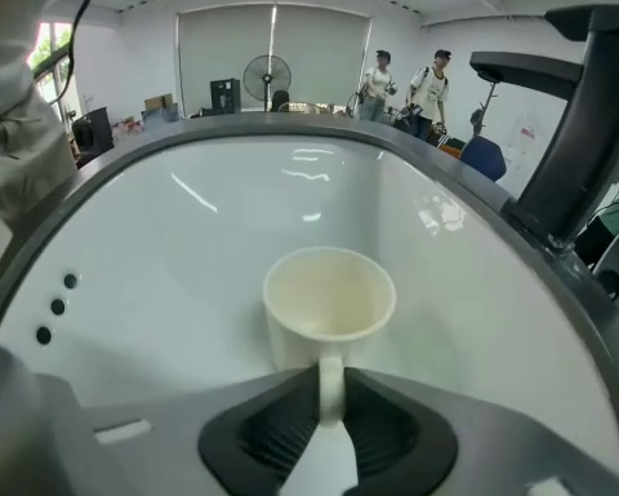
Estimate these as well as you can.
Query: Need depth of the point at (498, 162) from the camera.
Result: 1.191 m.
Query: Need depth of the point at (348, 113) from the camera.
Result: 3.817 m.
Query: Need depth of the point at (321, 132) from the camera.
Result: 0.272 m.
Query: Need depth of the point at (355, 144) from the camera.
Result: 0.267 m.
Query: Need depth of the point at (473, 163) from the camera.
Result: 1.303 m.
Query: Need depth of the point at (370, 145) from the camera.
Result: 0.264 m.
